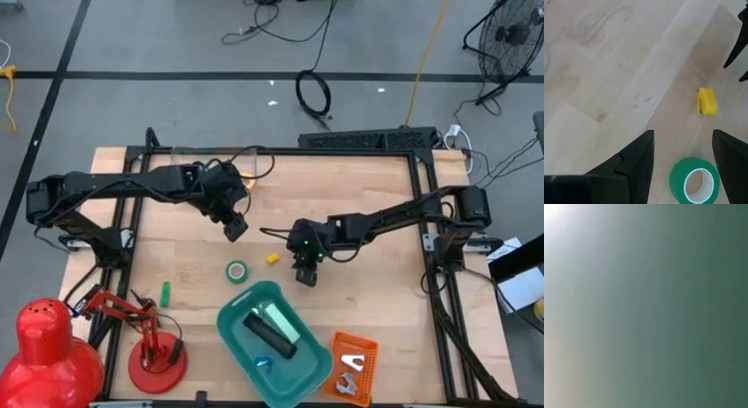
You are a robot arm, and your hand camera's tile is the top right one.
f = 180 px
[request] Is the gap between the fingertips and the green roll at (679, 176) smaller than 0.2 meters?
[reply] Yes.
